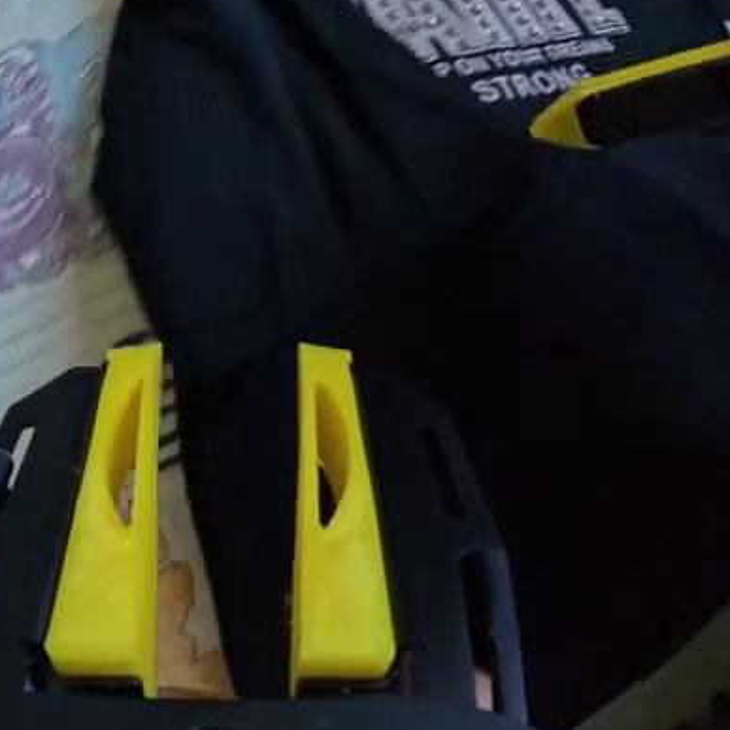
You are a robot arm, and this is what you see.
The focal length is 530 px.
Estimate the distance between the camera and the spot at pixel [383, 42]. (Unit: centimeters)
31.7
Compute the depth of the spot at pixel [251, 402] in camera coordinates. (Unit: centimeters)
25.4
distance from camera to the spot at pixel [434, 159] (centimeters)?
30.6
